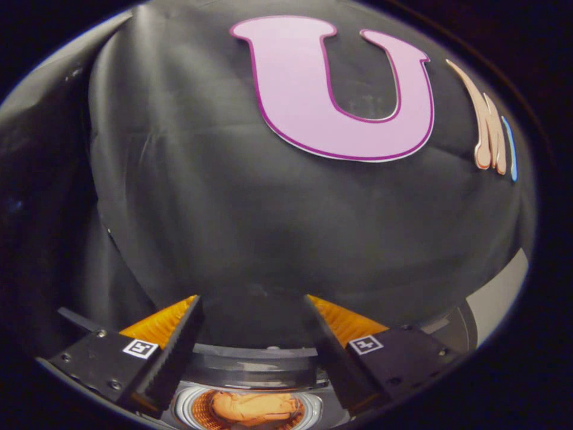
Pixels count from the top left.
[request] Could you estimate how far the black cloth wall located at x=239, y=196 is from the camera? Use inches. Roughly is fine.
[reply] 12 inches
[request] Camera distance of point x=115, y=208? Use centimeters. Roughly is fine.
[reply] 23 centimeters
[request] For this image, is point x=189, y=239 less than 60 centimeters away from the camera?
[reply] Yes
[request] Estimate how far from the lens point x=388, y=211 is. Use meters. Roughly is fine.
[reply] 0.31 meters
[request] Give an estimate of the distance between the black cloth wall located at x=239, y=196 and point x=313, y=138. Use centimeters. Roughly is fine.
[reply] 16 centimeters
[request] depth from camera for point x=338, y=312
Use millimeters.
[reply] 110 millimeters
